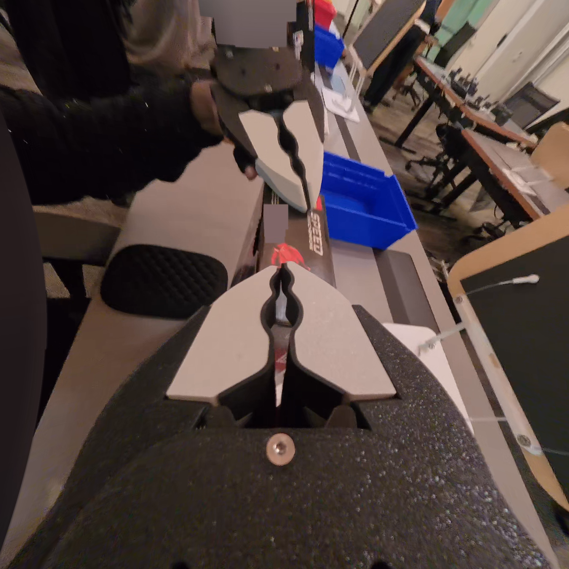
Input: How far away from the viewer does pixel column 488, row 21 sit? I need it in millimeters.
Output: 4088 millimeters
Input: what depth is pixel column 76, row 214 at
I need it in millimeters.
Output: 1165 millimeters
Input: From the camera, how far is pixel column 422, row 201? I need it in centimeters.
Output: 242.8 centimeters
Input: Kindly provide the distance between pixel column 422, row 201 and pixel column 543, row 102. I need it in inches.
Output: 46.3 inches
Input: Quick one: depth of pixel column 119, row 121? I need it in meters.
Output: 0.286 meters
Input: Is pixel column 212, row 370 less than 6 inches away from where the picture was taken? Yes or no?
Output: yes
